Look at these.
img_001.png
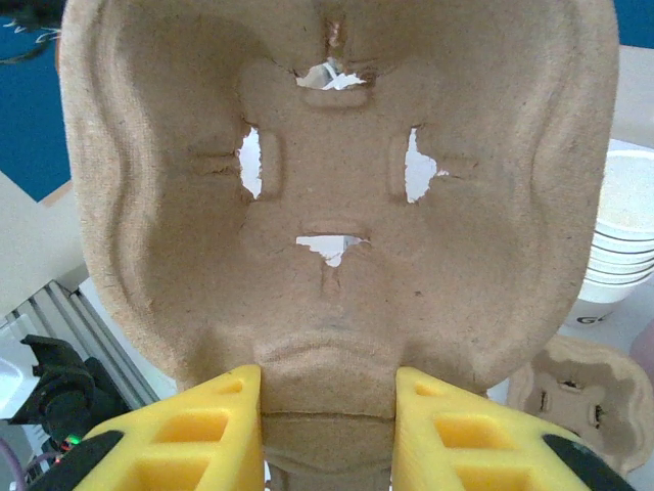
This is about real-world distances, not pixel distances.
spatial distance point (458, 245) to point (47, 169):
27 inches.
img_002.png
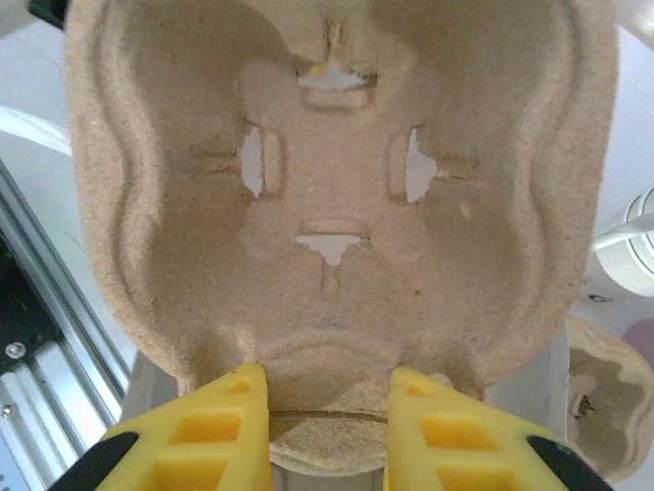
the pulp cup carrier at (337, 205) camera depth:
5 inches.
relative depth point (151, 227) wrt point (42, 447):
-10 inches.
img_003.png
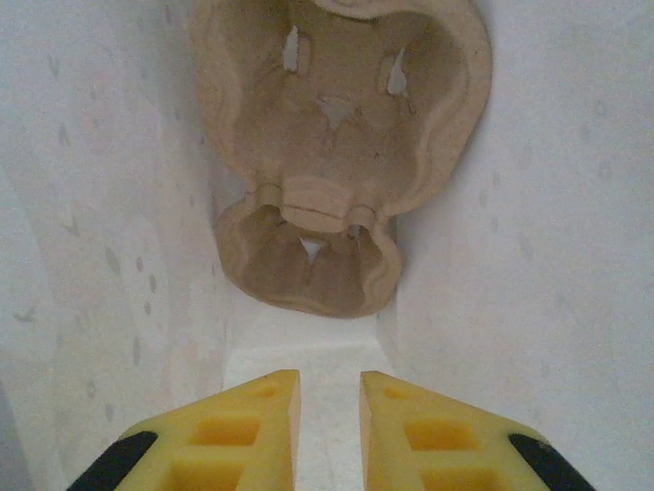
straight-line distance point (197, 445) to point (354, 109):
5 inches.
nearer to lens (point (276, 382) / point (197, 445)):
Point (197, 445).
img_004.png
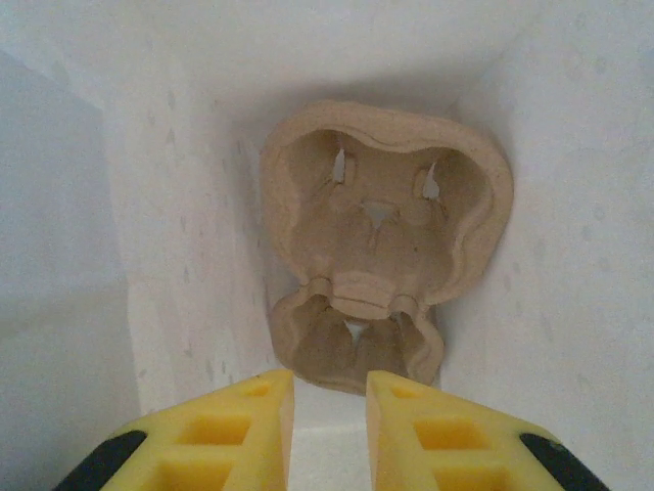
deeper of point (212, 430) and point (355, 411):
Point (355, 411).
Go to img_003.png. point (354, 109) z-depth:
6 inches.
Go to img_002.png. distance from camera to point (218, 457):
2 inches.
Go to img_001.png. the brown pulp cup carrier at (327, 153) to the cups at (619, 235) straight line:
12 inches.
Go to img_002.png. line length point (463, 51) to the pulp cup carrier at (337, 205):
2 inches.
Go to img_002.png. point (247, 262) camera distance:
4 inches.
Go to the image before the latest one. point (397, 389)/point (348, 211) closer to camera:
Point (397, 389).
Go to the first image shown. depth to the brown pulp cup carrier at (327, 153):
5 inches.
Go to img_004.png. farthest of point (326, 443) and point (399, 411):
Point (326, 443).
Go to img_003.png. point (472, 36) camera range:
3 inches.
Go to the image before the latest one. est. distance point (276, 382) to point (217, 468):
1 inch.
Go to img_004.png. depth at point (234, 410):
3 inches.
